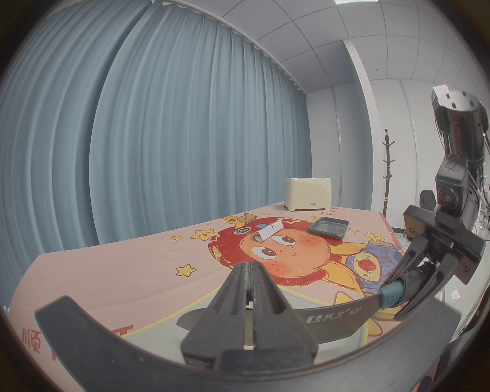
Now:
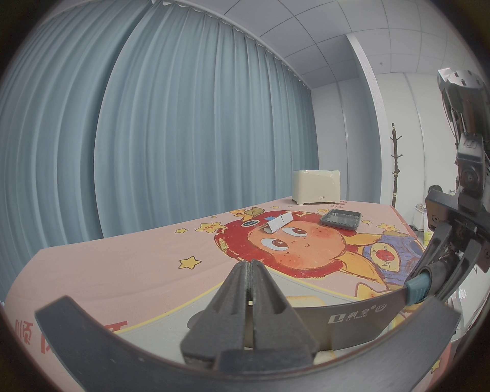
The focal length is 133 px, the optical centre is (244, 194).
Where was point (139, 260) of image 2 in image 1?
[138, 268]
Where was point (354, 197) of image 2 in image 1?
[346, 202]
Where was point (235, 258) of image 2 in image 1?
[227, 266]
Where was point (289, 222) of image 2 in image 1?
[279, 231]
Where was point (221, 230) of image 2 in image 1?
[215, 237]
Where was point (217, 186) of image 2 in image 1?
[211, 190]
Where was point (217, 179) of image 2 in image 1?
[211, 183]
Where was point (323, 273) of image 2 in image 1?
[307, 282]
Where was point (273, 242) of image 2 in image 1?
[263, 250]
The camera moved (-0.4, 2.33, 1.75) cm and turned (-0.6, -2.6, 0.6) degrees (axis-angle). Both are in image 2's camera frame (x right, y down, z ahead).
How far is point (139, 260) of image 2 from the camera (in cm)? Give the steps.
Match in image 1: (138, 268)
Lens distortion: too large to triangulate
Estimated depth ≈ 18.6 cm
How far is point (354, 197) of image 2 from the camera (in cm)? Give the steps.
Match in image 1: (346, 202)
Lens distortion: too large to triangulate
Estimated depth ≈ 199.8 cm
